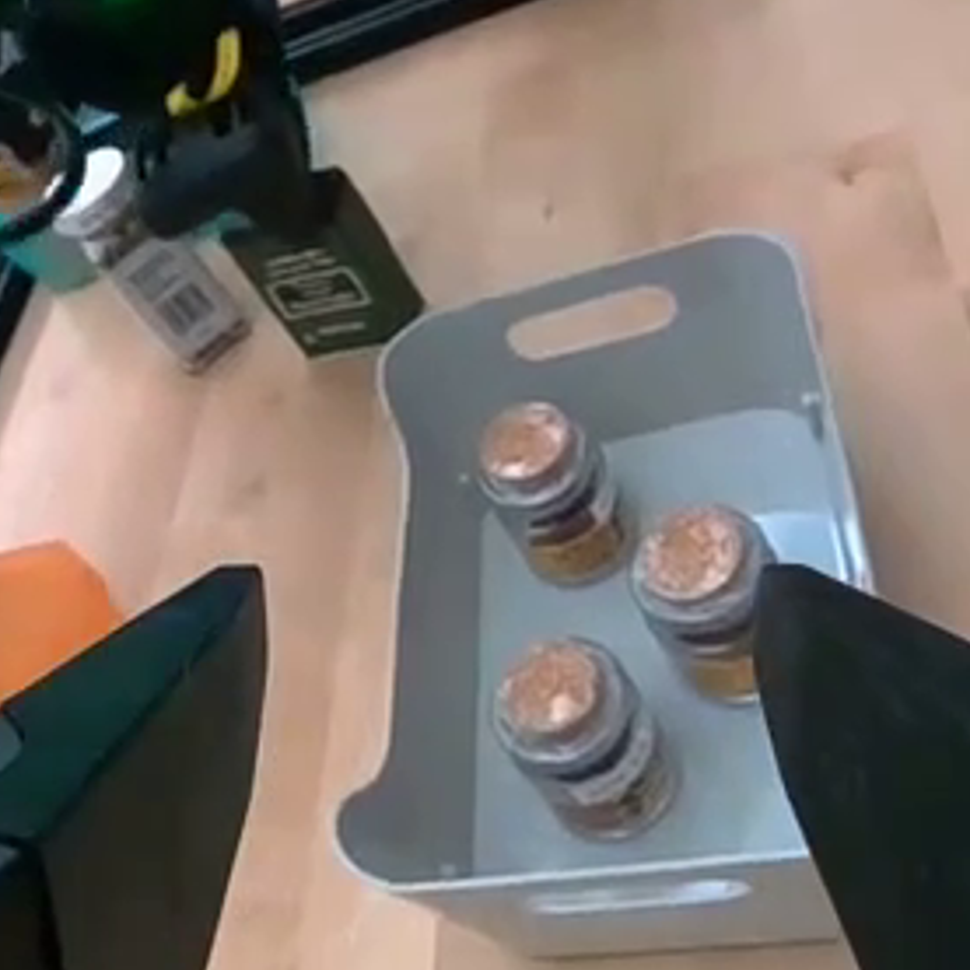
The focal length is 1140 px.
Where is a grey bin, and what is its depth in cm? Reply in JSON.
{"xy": [442, 425], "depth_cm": 40.1}
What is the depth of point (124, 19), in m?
0.36
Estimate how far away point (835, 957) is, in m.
0.29
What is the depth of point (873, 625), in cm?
8.9
